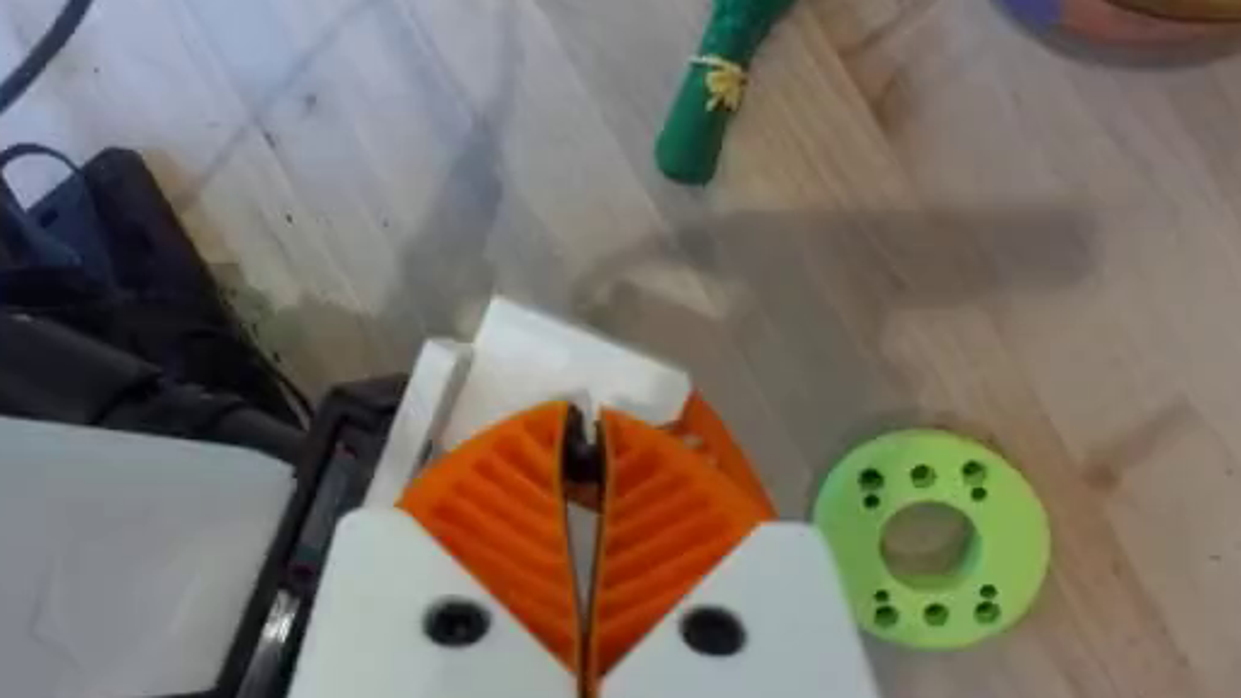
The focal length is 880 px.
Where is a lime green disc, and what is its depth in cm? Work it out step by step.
Location: (921, 474)
Opposite edges: (893, 433), (982, 639)
Span in pixels = √((982 − 893)² + (639 − 433)²) = 224 px
Physical span ≈ 9.1 cm
Depth = focal length × physical span ÷ span in pixels = 880 × 9.1 ÷ 224 = 35.8 cm
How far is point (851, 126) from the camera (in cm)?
35.5
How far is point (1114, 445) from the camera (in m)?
0.352
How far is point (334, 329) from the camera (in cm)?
41.5
